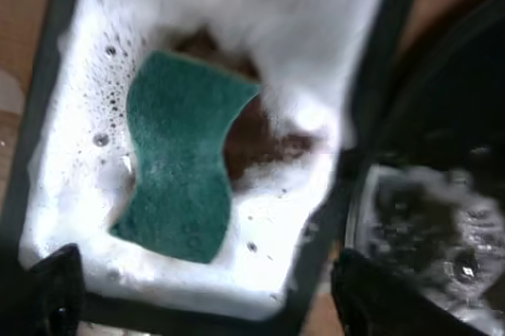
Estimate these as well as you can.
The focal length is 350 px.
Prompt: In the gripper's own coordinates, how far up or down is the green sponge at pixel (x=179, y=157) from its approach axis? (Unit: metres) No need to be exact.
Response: 0.03 down

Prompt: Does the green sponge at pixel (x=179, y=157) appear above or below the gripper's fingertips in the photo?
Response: above

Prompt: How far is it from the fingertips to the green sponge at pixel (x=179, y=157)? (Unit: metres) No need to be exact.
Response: 0.11

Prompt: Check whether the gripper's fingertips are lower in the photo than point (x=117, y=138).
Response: yes

